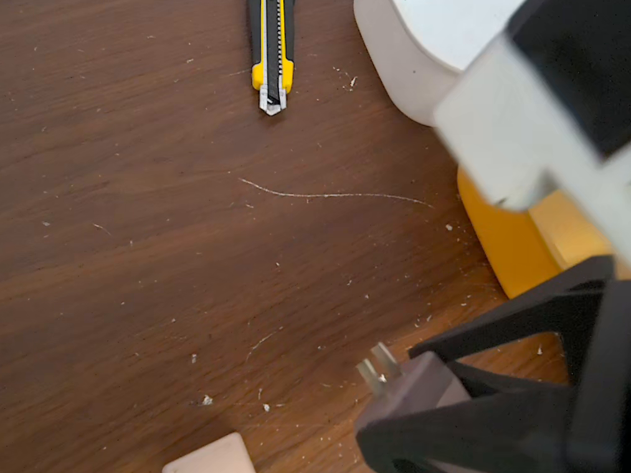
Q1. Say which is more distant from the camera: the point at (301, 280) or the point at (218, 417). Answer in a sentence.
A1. Given the point at (301, 280) and the point at (218, 417), the farther one from the lens is the point at (301, 280).

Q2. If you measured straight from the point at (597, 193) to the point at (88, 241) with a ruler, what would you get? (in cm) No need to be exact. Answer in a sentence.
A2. Measured point to point, the point at (597, 193) and the point at (88, 241) are 26 cm apart.

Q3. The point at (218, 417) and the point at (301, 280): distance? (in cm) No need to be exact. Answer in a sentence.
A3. The straight-line distance between the point at (218, 417) and the point at (301, 280) is 9 cm.

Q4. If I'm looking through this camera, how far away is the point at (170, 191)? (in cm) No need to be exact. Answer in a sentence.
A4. Judging by eye, the point at (170, 191) is 28 cm from the camera.

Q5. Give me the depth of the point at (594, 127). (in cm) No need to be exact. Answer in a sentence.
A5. Judging by eye, the point at (594, 127) is 8 cm from the camera.

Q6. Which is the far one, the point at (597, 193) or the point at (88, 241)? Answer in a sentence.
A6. When the point at (597, 193) and the point at (88, 241) are compared by camera distance, the farther is the point at (88, 241).

